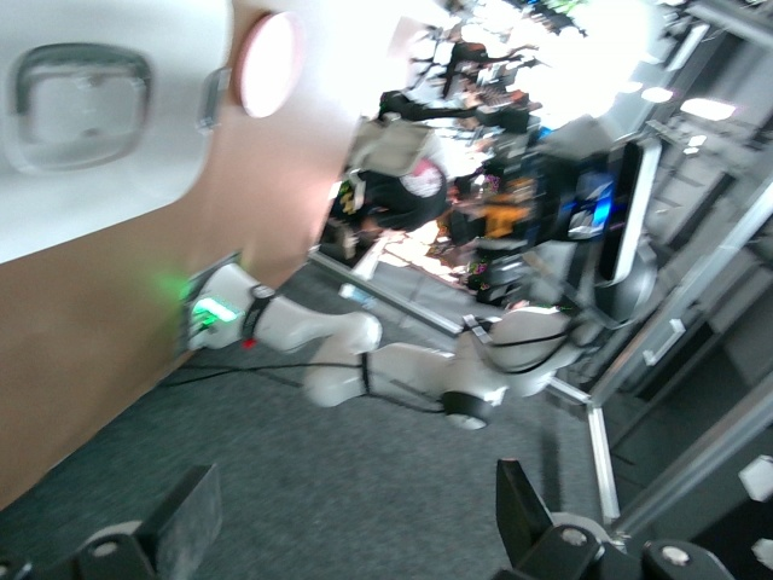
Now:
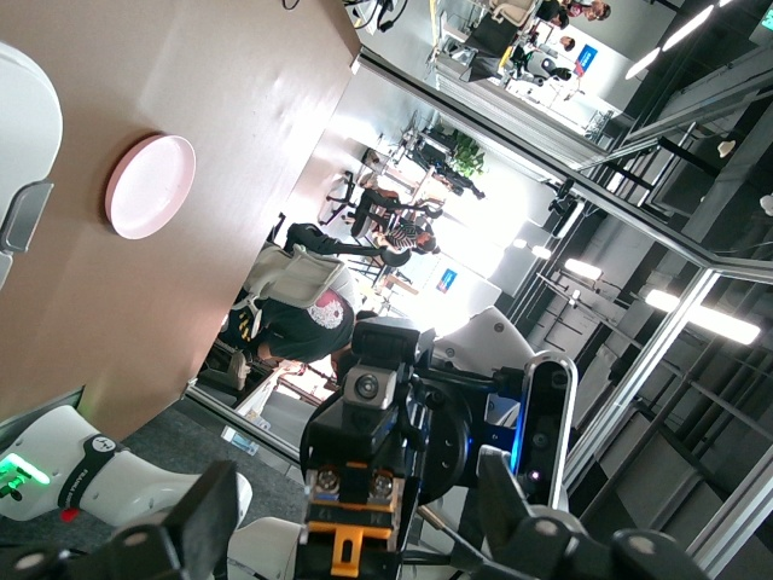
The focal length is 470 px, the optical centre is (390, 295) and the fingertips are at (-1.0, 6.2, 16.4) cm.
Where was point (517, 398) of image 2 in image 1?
[604, 172]
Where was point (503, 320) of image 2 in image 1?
[597, 119]
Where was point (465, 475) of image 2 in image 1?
[560, 232]
